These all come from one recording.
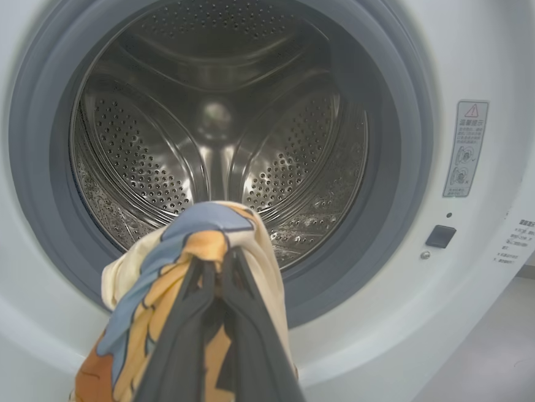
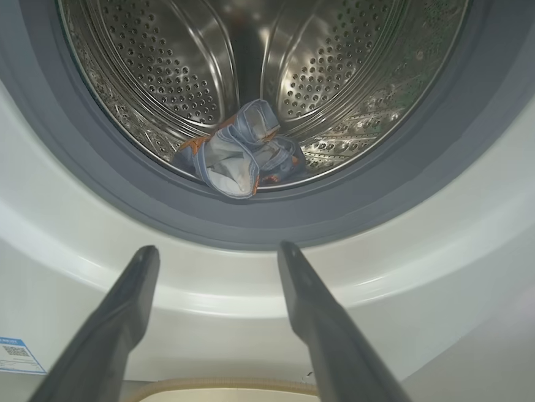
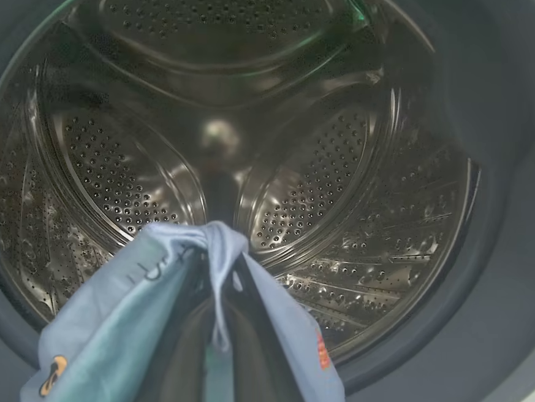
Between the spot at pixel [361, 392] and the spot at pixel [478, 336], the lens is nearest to the spot at pixel [478, 336].
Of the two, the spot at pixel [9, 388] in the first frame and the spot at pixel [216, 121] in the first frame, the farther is the spot at pixel [216, 121] in the first frame.
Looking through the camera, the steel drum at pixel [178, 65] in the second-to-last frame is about 466 mm away.
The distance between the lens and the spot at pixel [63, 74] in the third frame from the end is 183 mm.
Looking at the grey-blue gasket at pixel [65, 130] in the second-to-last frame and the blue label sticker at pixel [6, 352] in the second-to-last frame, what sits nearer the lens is the grey-blue gasket.
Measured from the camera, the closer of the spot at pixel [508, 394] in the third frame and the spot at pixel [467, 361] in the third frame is the spot at pixel [508, 394] in the third frame.
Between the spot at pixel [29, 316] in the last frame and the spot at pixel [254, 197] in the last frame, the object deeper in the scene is the spot at pixel [254, 197] in the last frame.
